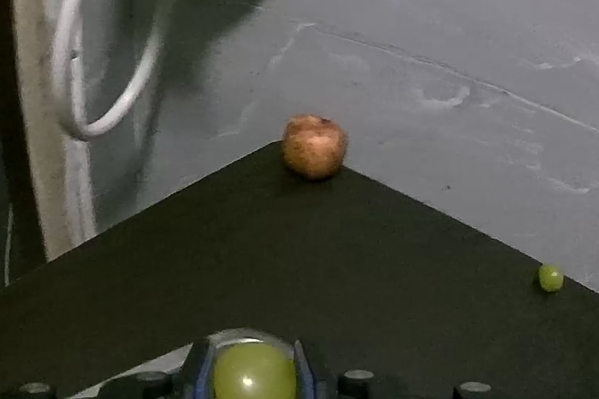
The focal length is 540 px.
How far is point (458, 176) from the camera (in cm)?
48.9
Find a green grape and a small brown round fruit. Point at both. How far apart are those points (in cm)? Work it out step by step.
Green grape: pixel (254, 377), depth ≈ 14.2 cm
Small brown round fruit: pixel (314, 142), depth ≈ 50.3 cm
Offset in the image plane ≈ 13.0 cm
Depth offset = 50.3 - 14.2 = 36.1 cm
Distance = √(offset in the image plane² + depth offset²) = √(13.0² + 36.1²) = 38.4 cm
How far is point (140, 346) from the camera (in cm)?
34.4
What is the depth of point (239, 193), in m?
0.501
